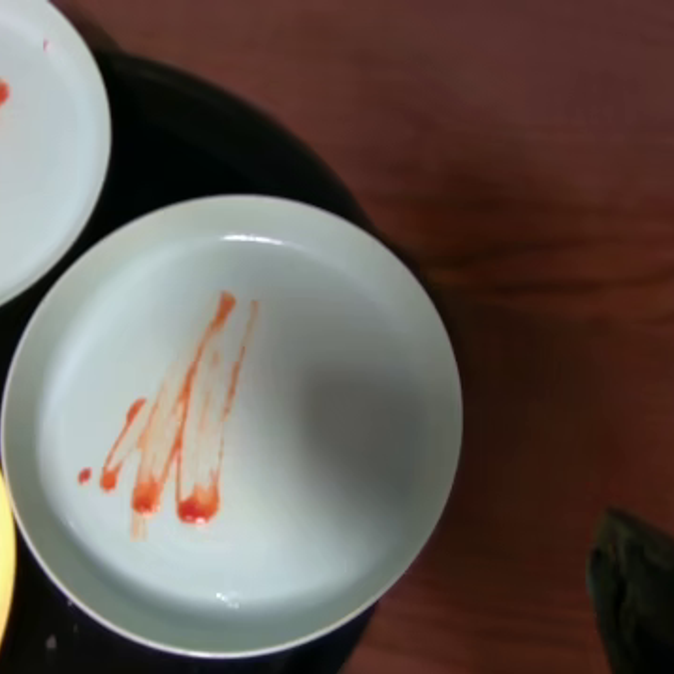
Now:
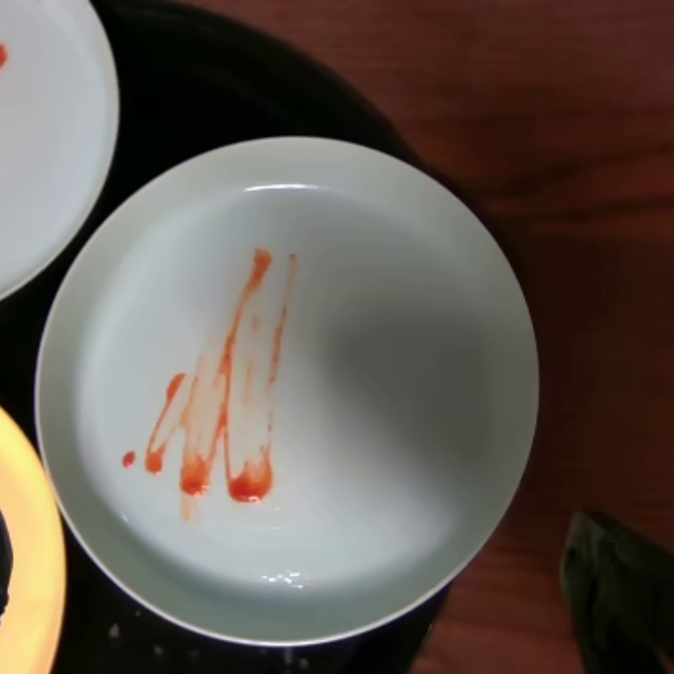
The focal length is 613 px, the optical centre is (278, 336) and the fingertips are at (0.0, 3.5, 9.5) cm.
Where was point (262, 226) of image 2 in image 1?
[230, 272]
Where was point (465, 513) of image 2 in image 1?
[388, 545]
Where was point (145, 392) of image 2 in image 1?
[106, 413]
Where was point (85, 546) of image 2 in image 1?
[37, 556]
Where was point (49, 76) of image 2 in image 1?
[47, 117]
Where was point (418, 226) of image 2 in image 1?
[368, 287]
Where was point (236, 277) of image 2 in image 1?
[201, 315]
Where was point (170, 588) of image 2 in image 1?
[114, 599]
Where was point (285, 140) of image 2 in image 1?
[258, 198]
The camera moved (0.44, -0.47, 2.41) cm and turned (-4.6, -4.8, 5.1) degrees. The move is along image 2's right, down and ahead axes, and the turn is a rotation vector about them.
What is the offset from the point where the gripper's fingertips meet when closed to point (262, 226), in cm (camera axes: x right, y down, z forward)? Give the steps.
Match in image 1: (230, 272)
Lens distortion: small
Corrected for the turn = (230, 272) rotated by (4.6, 4.8, -5.1) degrees = (273, 224)
Parallax in x = 273 - 262 = 11 px
Pixels from centre = 273 - 278 = -5 px
Depth = (focal length * move right - pixels from centre * move ahead) / parallax = (613 * 0.44 - (-5) * 2.41) / 11 = (269.72 - (-12.05)) / 11 = 281.77 / 11 = 25.6 cm
Right of the camera = (x - centre x) * depth / focal length = (262 - 278) * 25.6 / 613 = -0.7 cm
Down from the camera = (y - centre y) * depth / focal length = (226 - 336) * 25.6 / 613 = -4.6 cm
Offset = (right, down, depth) - fingertips = (-0.7, -4.6, 25.6) - (0.0, 3.5, 9.5) = (-0.7, -8.1, 16.1) cm
Between the fingers? no
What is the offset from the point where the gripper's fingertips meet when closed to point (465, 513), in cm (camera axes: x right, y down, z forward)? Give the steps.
Match in image 1: (388, 545)
Lens distortion: small
Corrected for the turn = (388, 545) rotated by (4.6, 4.8, -5.1) degrees = (455, 482)
Parallax in y = 482 - 513 = -31 px
Pixels from centre = 482 - 336 = 146 px
Depth = (focal length * move down - pixels from centre * move ahead) / parallax = (613 * (-0.47) - 146 * 2.41) / (-31) = (-288.11 - 351.86) / (-31) = -639.97 / (-31) = 20.6 cm
Right of the camera = (x - centre x) * depth / focal length = (465 - 278) * 20.6 / 613 = 6.3 cm
Down from the camera = (y - centre y) * depth / focal length = (513 - 336) * 20.6 / 613 = 5.9 cm
Offset = (right, down, depth) - fingertips = (6.3, 5.9, 20.6) - (0.0, 3.5, 9.5) = (6.3, 2.4, 11.1) cm
Between the fingers? no
